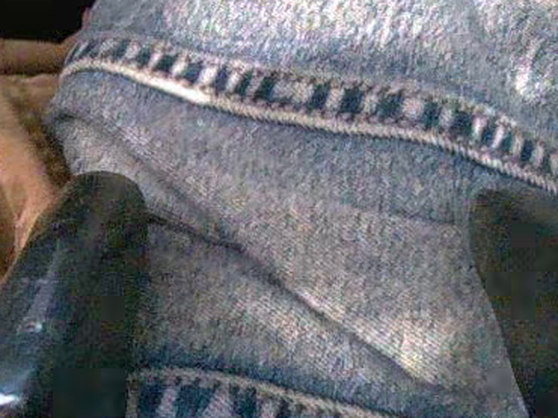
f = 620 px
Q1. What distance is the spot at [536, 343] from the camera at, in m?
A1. roughly 0.085 metres

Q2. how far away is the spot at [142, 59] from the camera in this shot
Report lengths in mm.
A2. roughly 107 millimetres

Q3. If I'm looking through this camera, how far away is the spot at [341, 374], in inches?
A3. roughly 3.9 inches

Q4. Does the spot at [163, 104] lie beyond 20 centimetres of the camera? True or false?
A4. false

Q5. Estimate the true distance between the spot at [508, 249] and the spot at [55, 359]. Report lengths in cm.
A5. roughly 6.3 centimetres

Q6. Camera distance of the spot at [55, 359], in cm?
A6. roughly 6.1 centimetres

